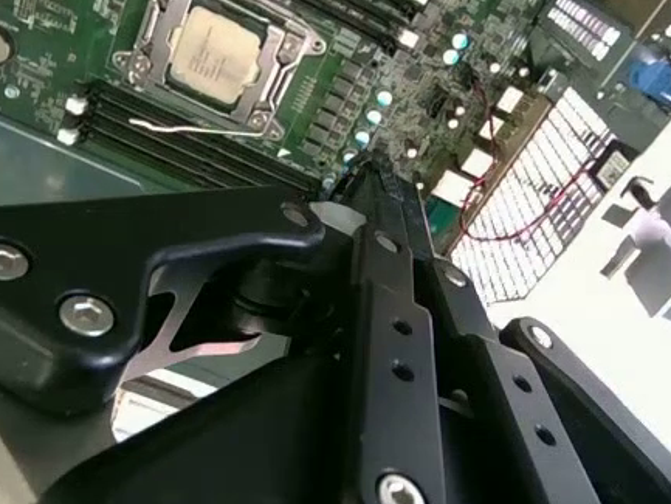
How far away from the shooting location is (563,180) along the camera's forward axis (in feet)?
0.86

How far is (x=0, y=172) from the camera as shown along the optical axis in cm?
32.3

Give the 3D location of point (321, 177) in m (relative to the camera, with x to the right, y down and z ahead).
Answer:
(-0.008, -0.045, 0.370)

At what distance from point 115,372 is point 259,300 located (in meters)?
0.04

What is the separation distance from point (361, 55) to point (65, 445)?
0.29 metres

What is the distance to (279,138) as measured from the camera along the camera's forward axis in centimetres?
35.8

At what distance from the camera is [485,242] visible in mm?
311

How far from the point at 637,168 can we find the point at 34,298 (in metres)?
0.19

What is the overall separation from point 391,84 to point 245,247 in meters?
0.26

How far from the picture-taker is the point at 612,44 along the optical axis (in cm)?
23.1

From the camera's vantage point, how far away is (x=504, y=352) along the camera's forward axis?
4.04 inches

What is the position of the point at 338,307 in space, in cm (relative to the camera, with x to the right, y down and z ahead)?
(0.1, 1.0, 10.9)

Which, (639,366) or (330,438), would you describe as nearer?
(330,438)

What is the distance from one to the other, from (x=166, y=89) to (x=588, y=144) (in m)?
0.22

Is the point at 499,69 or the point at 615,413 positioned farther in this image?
the point at 499,69

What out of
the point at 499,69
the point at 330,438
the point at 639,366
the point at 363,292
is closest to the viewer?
the point at 330,438

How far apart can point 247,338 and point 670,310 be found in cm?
37.0

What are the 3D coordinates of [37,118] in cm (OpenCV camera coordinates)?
(-17.6, -7.9, 35.9)

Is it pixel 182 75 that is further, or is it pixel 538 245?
pixel 182 75

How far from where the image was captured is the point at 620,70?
0.22m

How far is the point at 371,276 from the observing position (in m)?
0.11

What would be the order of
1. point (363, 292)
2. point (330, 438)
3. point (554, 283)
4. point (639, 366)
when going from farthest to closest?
point (639, 366) → point (554, 283) → point (363, 292) → point (330, 438)

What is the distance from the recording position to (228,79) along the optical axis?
1.094 ft
